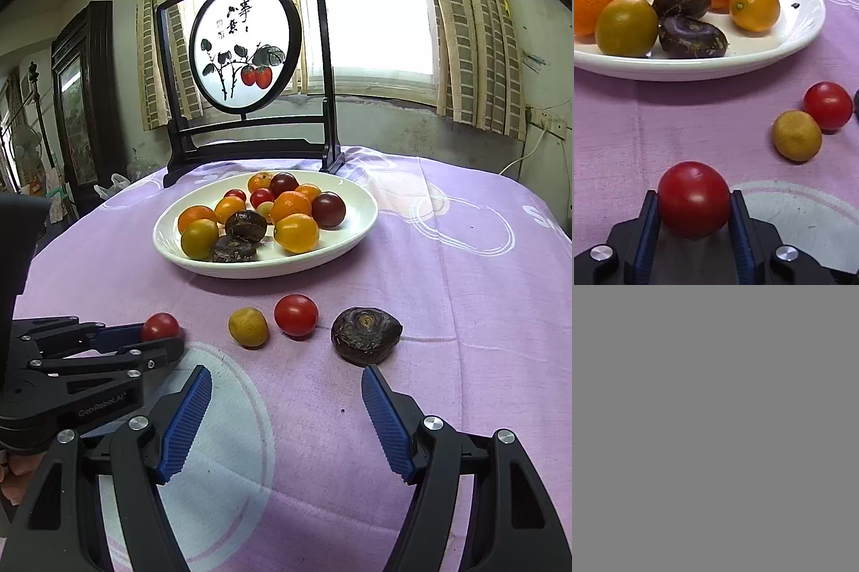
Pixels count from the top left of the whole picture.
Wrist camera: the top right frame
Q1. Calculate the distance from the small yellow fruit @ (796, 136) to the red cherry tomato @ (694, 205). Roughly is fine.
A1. 6 centimeters

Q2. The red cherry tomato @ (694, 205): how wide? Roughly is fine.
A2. 3 centimeters

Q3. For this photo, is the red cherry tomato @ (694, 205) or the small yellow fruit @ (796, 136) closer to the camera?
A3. The red cherry tomato

